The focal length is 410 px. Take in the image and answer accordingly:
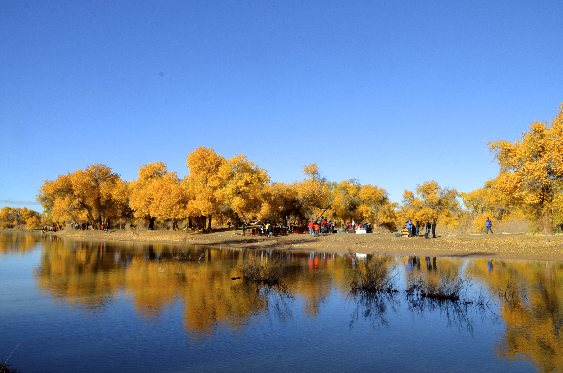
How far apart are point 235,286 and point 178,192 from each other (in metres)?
38.4

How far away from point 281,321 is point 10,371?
5586 millimetres

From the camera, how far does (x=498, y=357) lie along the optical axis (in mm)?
7547

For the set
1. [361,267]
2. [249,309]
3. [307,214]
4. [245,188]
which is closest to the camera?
[249,309]

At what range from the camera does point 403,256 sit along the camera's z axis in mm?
26531

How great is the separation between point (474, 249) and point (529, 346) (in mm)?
23010

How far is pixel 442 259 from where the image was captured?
955 inches

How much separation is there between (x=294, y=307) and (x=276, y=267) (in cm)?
503

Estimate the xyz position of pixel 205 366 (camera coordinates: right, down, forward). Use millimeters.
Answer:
(-1320, 3107, 7039)

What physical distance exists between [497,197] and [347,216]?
2633 centimetres

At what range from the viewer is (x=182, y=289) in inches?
558

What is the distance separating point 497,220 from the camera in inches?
2574

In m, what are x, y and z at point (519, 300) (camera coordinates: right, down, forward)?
(7.22, 3.45, 12.36)

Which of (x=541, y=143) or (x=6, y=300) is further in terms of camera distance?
(x=541, y=143)

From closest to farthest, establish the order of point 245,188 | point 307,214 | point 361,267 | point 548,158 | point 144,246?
1. point 361,267
2. point 548,158
3. point 144,246
4. point 245,188
5. point 307,214

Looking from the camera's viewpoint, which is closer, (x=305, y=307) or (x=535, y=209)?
(x=305, y=307)

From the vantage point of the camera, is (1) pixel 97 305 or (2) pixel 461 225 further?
(2) pixel 461 225

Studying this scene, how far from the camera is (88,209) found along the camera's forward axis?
228ft

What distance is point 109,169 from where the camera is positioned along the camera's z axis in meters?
70.5

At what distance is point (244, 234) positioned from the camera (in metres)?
45.0

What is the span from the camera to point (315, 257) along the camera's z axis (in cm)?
2647

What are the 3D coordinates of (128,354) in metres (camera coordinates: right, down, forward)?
(-2.90, 3.18, 7.69)

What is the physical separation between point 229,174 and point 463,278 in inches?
1500
